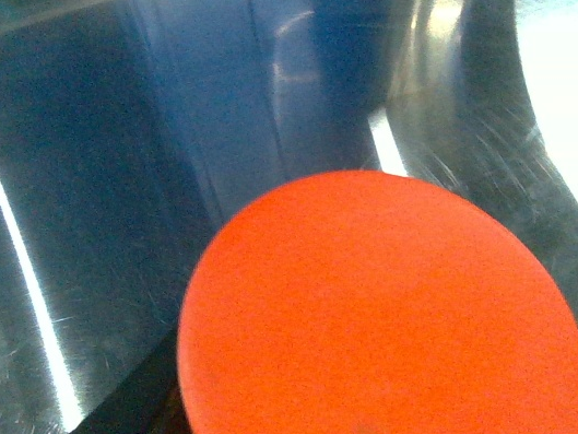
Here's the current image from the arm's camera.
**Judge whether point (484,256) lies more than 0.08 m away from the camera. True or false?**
false

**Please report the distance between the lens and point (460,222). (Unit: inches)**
The depth is 2.5 in.

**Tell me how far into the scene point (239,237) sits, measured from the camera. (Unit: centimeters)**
Estimated at 6.3 cm.

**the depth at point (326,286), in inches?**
The camera is 2.3 in from point (326,286).

